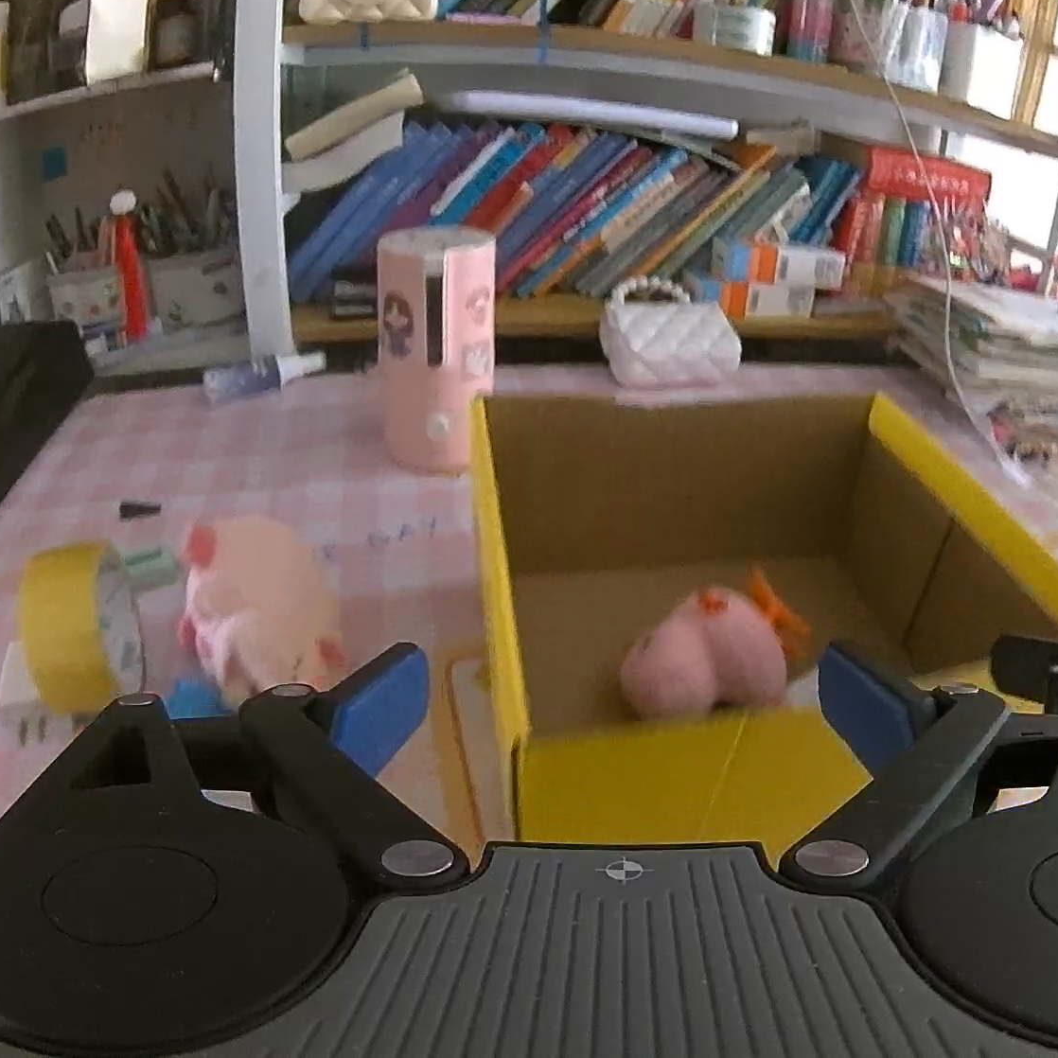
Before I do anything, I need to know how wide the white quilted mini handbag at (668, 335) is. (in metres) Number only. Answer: 0.131
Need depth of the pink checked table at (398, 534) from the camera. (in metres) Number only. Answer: 0.435
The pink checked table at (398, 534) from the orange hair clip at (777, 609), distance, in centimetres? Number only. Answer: 24.1
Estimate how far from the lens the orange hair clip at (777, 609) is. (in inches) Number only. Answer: 13.4
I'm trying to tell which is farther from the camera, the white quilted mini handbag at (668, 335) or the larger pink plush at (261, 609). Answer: white quilted mini handbag
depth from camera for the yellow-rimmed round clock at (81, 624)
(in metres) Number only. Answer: 0.237
